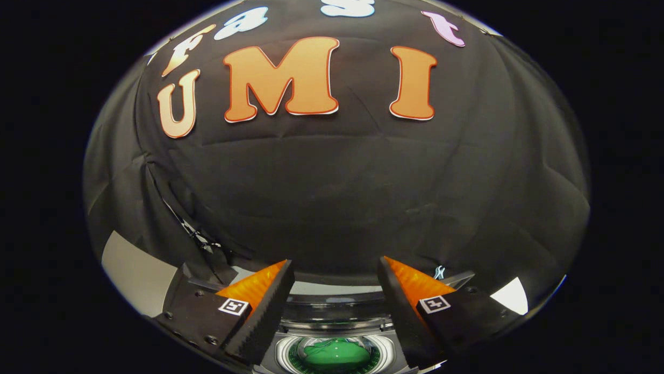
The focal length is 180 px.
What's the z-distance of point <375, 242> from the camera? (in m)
0.756 meters
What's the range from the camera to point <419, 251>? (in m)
0.832 meters
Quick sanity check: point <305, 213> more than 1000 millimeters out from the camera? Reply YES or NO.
NO
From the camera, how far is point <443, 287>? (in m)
0.080 meters
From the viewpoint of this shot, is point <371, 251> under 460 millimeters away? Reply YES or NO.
NO
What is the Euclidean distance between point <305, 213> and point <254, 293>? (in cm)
60.1 centimeters
